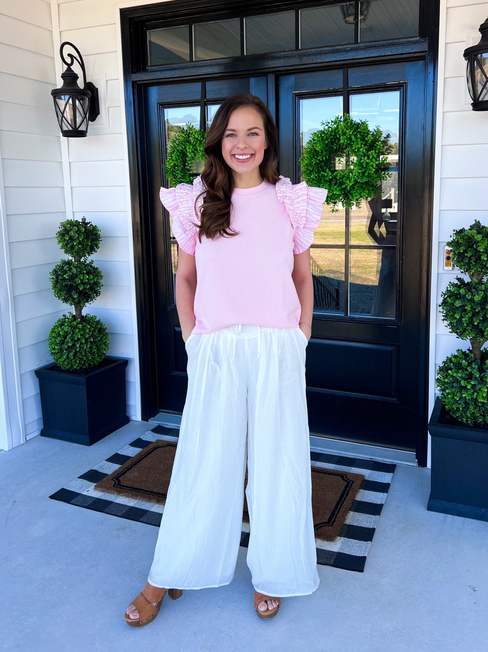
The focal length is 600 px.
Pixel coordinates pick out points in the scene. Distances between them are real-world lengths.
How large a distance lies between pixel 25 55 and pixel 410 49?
2077mm

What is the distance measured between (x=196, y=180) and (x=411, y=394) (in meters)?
1.80

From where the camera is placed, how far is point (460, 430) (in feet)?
8.44

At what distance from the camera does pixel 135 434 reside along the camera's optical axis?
11.7ft

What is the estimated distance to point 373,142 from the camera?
296 centimetres

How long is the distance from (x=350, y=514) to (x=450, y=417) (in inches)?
25.1

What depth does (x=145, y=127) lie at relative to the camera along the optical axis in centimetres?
349

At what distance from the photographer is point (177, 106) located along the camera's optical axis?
3416 millimetres

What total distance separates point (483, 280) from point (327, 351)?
916 mm

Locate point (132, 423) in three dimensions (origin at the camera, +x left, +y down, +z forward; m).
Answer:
(0.70, 0.61, 3.75)

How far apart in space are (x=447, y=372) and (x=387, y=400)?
2.14 feet

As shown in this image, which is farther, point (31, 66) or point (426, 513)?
point (31, 66)

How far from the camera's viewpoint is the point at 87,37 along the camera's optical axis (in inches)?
135

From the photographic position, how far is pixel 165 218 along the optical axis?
3.58 m

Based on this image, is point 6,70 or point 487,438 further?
point 6,70

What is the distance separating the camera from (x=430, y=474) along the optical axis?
9.99 feet

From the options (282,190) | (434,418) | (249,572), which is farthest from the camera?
(434,418)

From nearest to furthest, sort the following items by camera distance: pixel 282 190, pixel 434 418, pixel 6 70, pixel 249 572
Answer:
pixel 282 190
pixel 249 572
pixel 434 418
pixel 6 70

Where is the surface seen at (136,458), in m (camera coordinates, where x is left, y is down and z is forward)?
(0.58, 0.72, 3.24)

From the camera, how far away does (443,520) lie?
8.55 ft

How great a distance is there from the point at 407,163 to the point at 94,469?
224 centimetres

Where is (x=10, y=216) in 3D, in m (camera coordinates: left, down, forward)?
(1.29, -0.61, 3.30)
